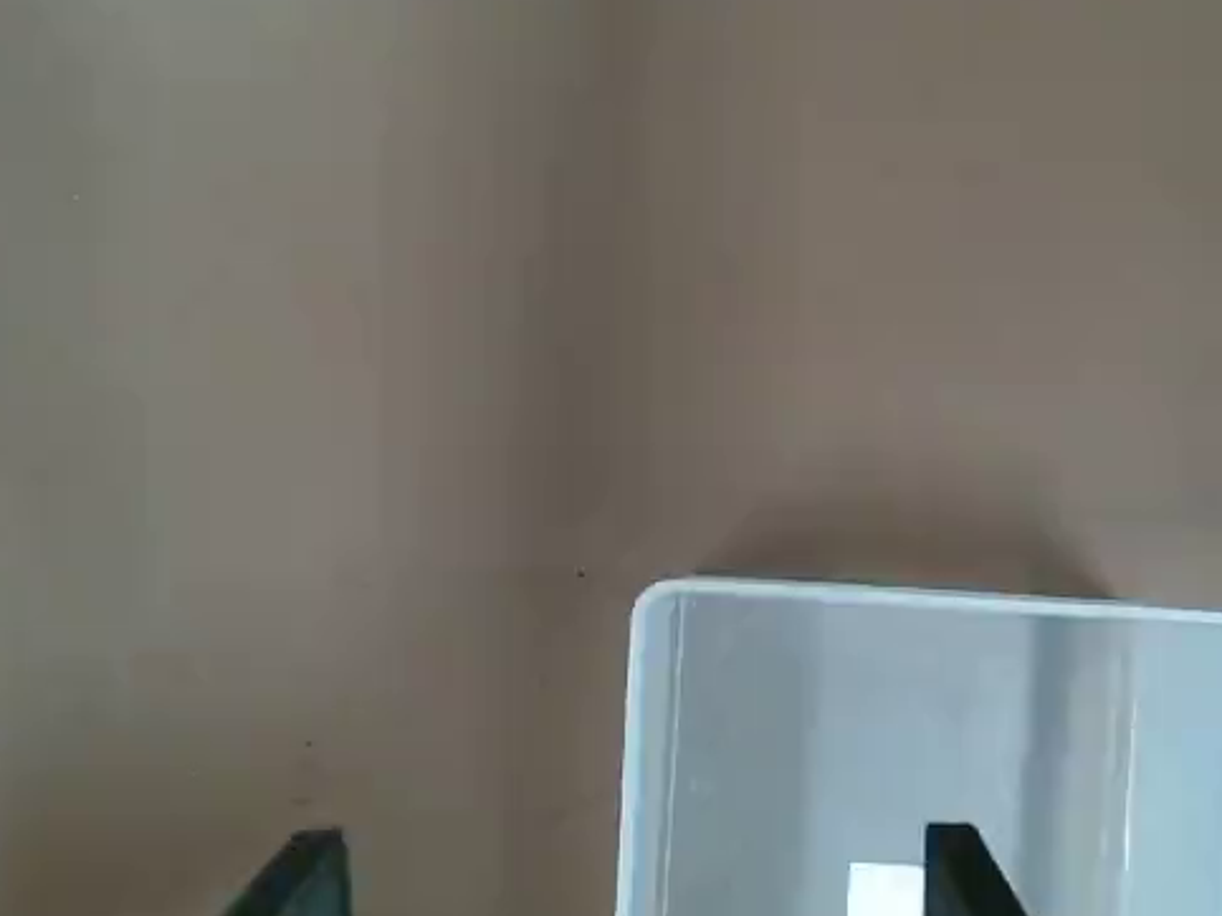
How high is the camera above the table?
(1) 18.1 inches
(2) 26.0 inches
1
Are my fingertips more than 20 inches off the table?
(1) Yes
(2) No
2
